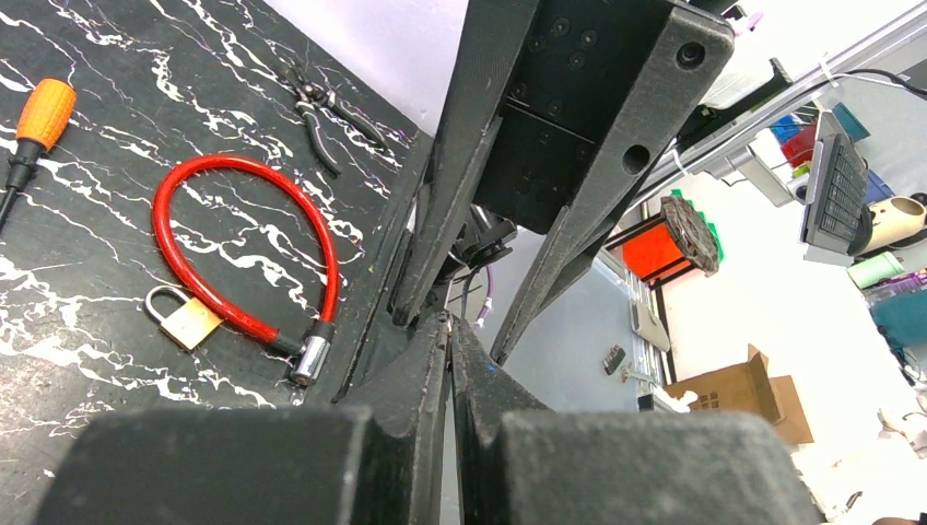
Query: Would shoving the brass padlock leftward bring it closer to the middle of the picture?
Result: no
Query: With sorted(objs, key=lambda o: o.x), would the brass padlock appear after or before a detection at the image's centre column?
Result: before
